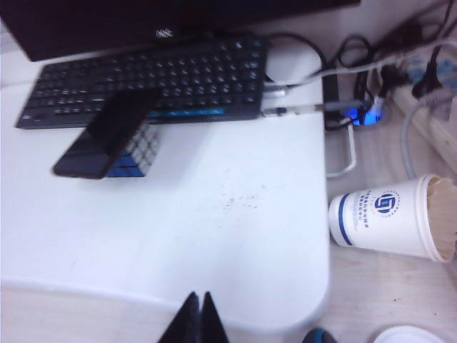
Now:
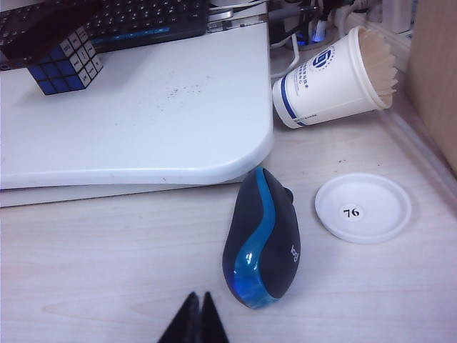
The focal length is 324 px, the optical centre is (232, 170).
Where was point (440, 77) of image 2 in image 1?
out of view
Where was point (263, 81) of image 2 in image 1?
[320, 204]
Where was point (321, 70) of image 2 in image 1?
[384, 217]
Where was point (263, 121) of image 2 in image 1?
[321, 269]
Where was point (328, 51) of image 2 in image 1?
[392, 198]
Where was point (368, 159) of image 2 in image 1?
[424, 303]
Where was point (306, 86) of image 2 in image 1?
[366, 225]
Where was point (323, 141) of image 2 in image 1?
[378, 267]
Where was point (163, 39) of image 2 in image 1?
[217, 119]
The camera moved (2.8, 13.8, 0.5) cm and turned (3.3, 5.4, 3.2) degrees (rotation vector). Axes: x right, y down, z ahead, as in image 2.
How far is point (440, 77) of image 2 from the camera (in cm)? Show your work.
In image 1: out of view, so can't triangulate
Depth by eye ~ 26.6 cm
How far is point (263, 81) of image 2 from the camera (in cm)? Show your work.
In image 1: (320, 204)
Lens distortion: small
Corrected for the turn = (320, 204) rotated by (-3.3, -5.4, -3.2) degrees = (291, 218)
Disparity in y = 218 - 81 = 137 px
Pixels from centre = 218 - 170 = 48 px
Depth = (focal length * move down - pixels from centre * move ahead) / disparity = (324 * 13.8 - 48 * 0.5) / 137 = (4471.2 - 24) / 137 = 4447.2 / 137 = 32.5 cm
